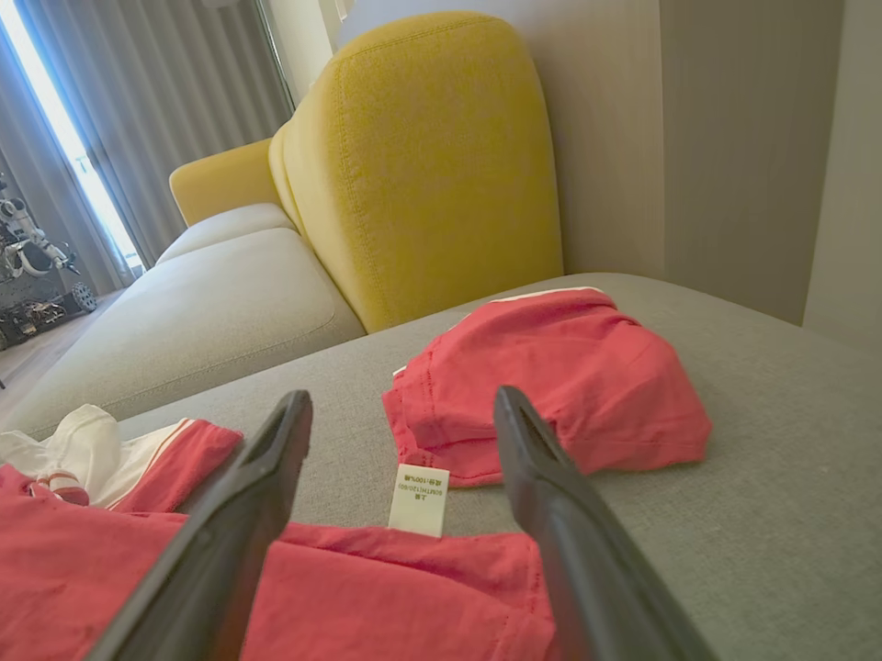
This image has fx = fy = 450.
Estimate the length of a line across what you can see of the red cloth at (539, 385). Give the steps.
Real size: about 17.4 cm
Edges: (383, 400), (684, 372)
Size in pixels = sqrt((684 - 383)^2 + (400 - 372)^2) = 302 px
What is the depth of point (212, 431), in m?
0.311
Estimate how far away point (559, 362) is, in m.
0.274
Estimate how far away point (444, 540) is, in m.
0.210
